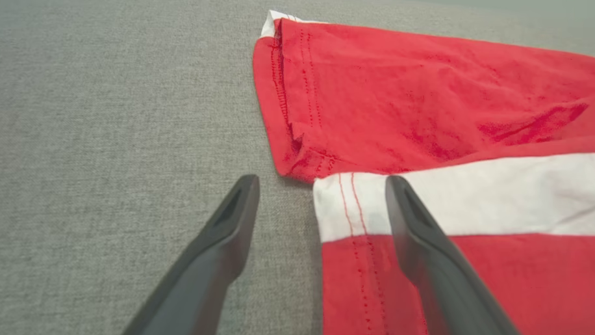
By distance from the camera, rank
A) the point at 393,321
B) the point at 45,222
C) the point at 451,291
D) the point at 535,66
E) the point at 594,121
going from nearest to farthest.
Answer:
the point at 451,291, the point at 393,321, the point at 45,222, the point at 594,121, the point at 535,66

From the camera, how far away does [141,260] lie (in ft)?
0.401

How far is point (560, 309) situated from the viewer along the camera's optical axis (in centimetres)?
10.2

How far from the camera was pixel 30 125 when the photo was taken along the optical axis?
16.0cm

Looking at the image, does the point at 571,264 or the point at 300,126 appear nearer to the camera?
the point at 571,264

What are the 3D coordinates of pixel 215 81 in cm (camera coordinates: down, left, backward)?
(-5.2, 4.9, -19.4)

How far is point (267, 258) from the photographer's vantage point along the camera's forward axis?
12.7cm

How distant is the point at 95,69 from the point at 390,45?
0.610ft

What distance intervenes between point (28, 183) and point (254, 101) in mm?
112

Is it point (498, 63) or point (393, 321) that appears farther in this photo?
point (498, 63)

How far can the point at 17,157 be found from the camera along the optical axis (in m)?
0.147

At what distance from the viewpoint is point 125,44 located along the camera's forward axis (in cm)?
21.4

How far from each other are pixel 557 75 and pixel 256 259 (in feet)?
0.713

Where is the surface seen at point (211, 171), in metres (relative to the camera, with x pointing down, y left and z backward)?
(0.002, 0.040, -0.150)

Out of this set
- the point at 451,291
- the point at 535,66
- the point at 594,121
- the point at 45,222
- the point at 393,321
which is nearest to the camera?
the point at 451,291

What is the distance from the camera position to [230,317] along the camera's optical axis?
113 mm

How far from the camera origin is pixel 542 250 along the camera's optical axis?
10.7 centimetres

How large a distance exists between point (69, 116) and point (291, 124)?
0.115 m

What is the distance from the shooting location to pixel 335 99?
17.7 cm

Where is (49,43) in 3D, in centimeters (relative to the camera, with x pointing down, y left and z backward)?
(-8.2, 16.3, -21.0)

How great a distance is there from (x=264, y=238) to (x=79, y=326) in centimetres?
6.9

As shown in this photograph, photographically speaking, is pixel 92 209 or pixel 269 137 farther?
pixel 269 137

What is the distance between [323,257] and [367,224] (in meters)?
0.019
